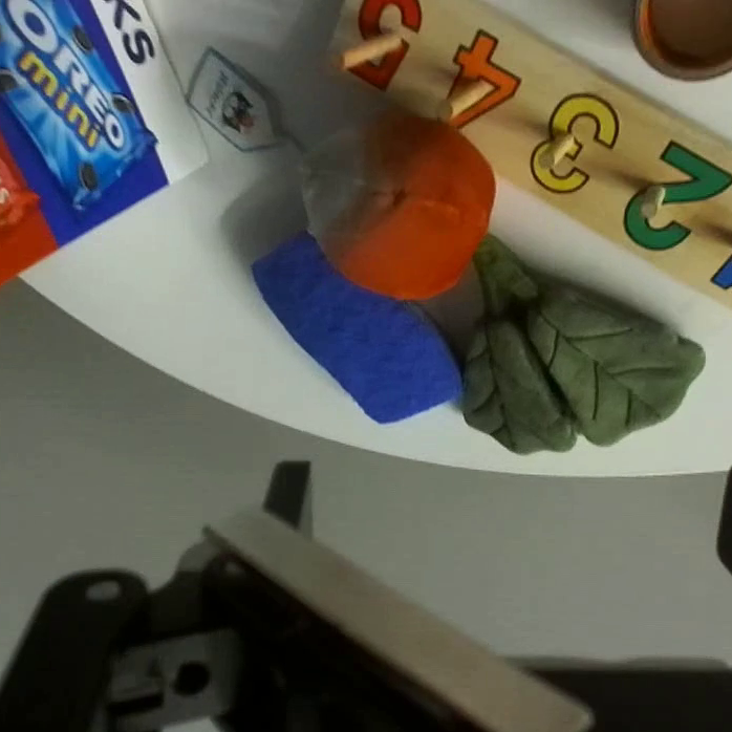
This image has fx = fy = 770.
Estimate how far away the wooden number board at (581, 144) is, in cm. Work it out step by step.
Real size ~ 5.5 cm
Edges: (548, 204), (617, 80)
Size in pixels = sqrt((617 - 548)**2 + (204 - 80)**2) = 142 px
Depth = focal length * real size / size in pixels = 770 * 5.5 / 142 = 29.8 cm
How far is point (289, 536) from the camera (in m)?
0.114
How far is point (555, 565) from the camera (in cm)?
80.2
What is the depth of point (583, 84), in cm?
29.5
